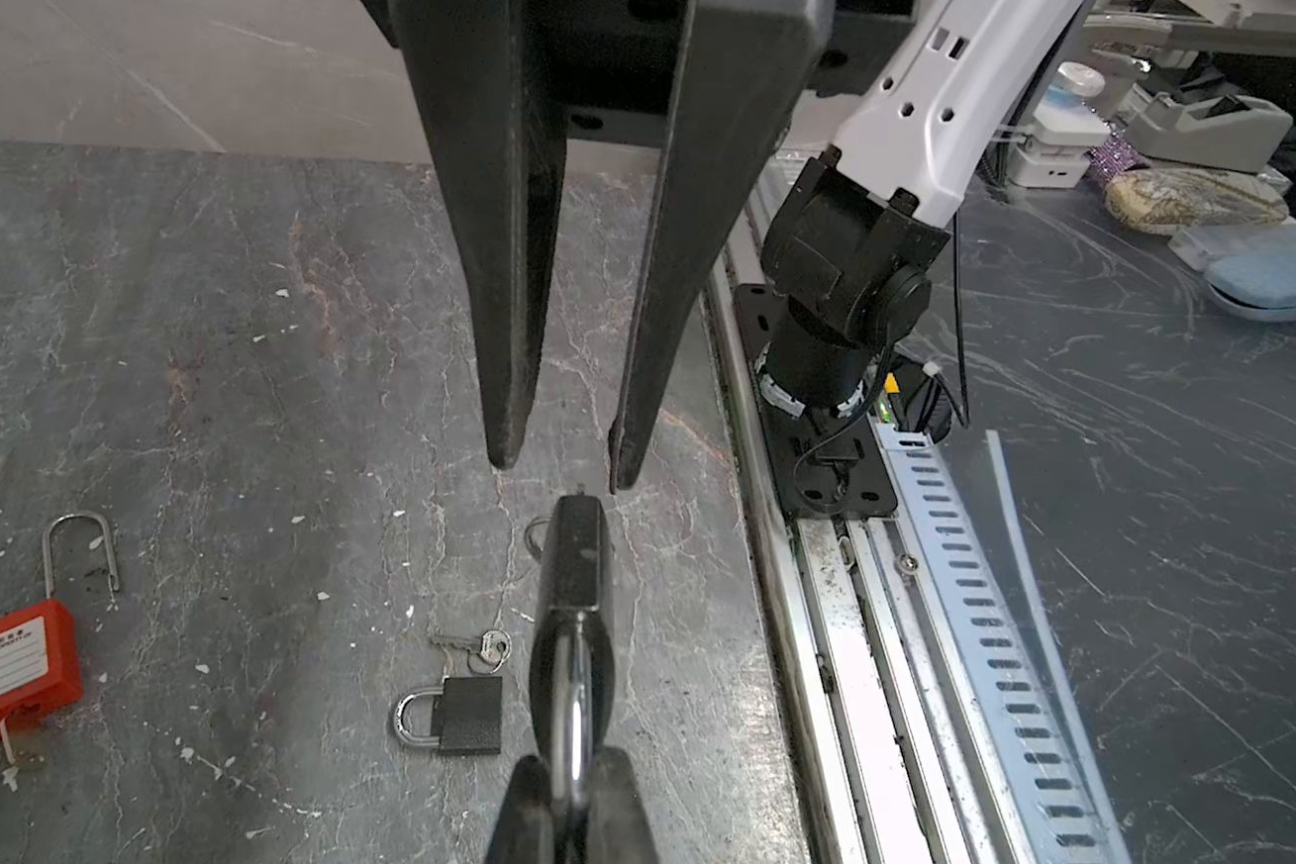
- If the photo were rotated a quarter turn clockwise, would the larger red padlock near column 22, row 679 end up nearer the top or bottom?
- top
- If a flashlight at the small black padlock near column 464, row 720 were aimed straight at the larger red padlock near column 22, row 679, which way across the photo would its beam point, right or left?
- left
